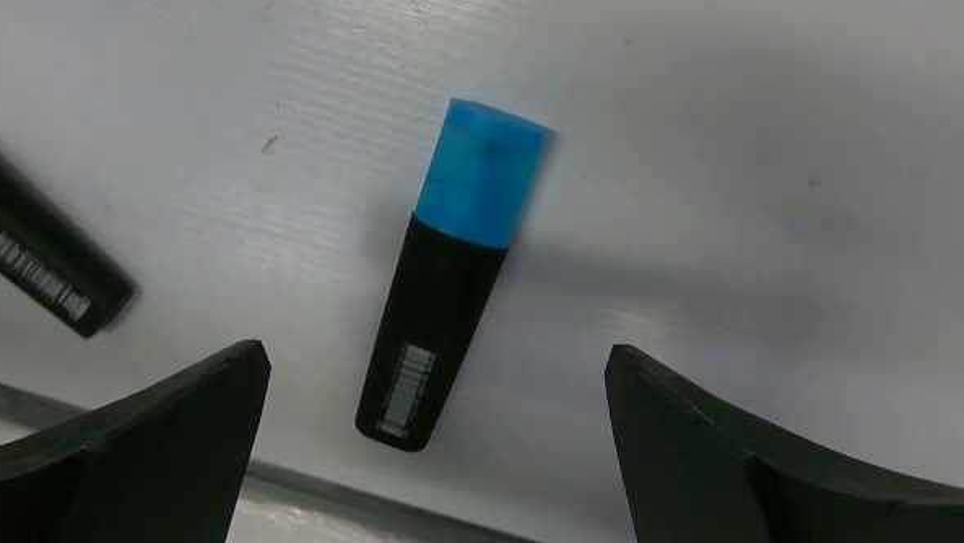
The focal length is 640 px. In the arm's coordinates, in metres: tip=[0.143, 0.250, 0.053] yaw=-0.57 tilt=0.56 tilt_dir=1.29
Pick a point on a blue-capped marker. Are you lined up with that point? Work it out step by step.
Blue-capped marker: at (452, 275)
Where the gripper would land: (455, 315)
Error right in the image: about 0.000 m
Error up in the image: about 0.013 m
Image right, in the arm's axes = (cos(yaw), sin(yaw)) = (cos(-0.57), sin(-0.57)) = (0.842, -0.540)
Image up, in the arm's axes = (-sin(yaw), cos(yaw)) = (0.540, 0.842)
Move = error right * image right + error up * image up = 0.000 * (0.842, -0.540) + 0.013 * (0.540, 0.842) = (0.007, 0.011) m
Target = tip + move = (0.143, 0.250) + (0.007, 0.011) = (0.150, 0.261) m
Length of the move = sqrt(0.007^2 + 0.011^2) = 0.013 m
Lined up (within 0.02 m)? 0.013 < 0.02, so yes
